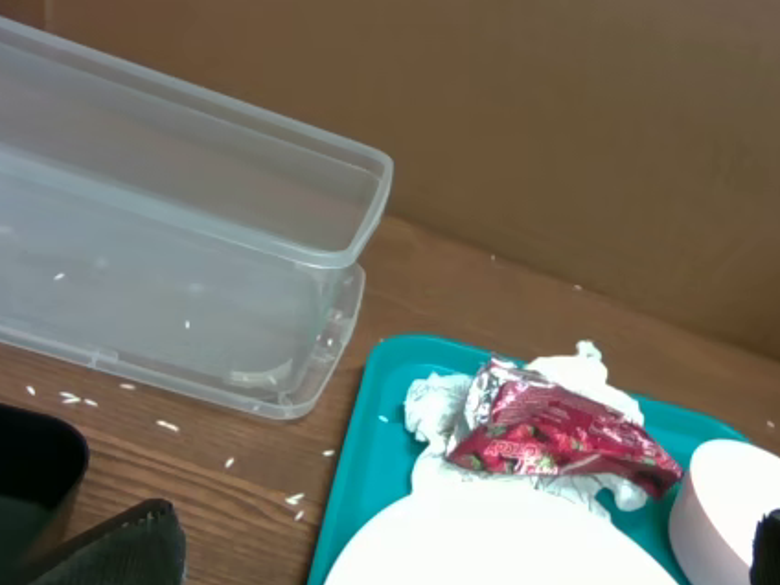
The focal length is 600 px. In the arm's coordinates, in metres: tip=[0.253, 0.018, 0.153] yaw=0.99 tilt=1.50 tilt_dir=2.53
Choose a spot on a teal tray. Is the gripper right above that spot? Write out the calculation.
Teal tray: at (381, 449)
Going straight down, the gripper lands: below the image
Gap right in the image ≈ 0.008 m
Gap up in the image ≈ 0.185 m
Image right, in the arm's axes = (cos(yaw), sin(yaw)) = (cos(0.99), sin(0.99)) = (0.549, 0.836)
Image up, in the arm's axes = (-sin(yaw), cos(yaw)) = (-0.836, 0.549)
Move = gap right × image right + gap up × image up = 0.008 × (0.549, 0.836) + 0.185 × (-0.836, 0.549) = (-0.150, 0.108) m
Target = tip + move = (0.253, 0.018) + (-0.150, 0.108) = (0.103, 0.126) m
Distance to move = √((-0.150)² + 0.108²) = 0.185 m
Lined up (within 0.02 m)? 0.185 ≥ 0.02, so no
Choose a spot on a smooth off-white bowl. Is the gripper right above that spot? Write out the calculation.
Smooth off-white bowl: at (740, 484)
Going straight down, the gripper lands: below the image
Gap right in the image ≈ 0.203 m
Gap up in the image ≈ 0.177 m
Image right, in the arm's axes = (cos(yaw), sin(yaw)) = (cos(0.99), sin(0.99)) = (0.549, 0.836)
Image up, in the arm's axes = (-sin(yaw), cos(yaw)) = (-0.836, 0.549)
Move = gap right × image right + gap up × image up = 0.203 × (0.549, 0.836) + 0.177 × (-0.836, 0.549) = (-0.037, 0.267) m
Target = tip + move = (0.253, 0.018) + (-0.037, 0.267) = (0.216, 0.285) m
Distance to move = √((-0.037)² + 0.267²) = 0.270 m
Lined up (within 0.02 m)? 0.270 ≥ 0.02, so no
